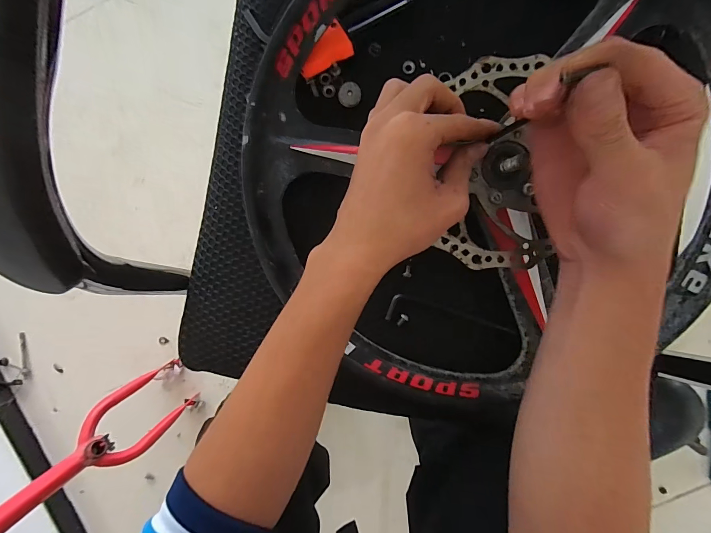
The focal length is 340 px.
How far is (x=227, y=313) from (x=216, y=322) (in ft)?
0.046

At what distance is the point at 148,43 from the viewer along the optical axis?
2.618 ft

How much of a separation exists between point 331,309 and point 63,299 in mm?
880

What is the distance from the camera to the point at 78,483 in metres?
0.818

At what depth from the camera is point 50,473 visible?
0.564 m

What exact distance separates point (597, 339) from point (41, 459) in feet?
3.685

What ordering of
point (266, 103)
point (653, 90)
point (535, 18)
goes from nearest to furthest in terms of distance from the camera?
point (653, 90) < point (266, 103) < point (535, 18)

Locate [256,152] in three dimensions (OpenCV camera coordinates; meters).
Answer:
(-0.084, -0.097, 0.288)

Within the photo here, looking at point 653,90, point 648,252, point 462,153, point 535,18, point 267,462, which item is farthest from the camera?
point 535,18

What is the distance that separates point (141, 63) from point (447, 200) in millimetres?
927

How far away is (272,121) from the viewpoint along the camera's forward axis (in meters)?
0.290

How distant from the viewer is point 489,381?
32.0 centimetres

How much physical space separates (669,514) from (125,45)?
181.7 cm

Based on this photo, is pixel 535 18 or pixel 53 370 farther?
pixel 53 370

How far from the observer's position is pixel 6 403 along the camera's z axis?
2.538ft

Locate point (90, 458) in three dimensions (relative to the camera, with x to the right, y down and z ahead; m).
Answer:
(-0.458, 0.332, 0.573)

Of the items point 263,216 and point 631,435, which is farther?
point 263,216

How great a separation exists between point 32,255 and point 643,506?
0.375m

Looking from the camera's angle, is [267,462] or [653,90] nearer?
[653,90]

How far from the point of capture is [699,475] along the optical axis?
0.827 m

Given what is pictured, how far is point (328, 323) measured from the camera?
0.211 m

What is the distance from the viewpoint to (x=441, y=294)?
33.7 cm

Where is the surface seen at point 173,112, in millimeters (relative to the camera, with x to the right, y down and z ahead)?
(-457, -387, 839)
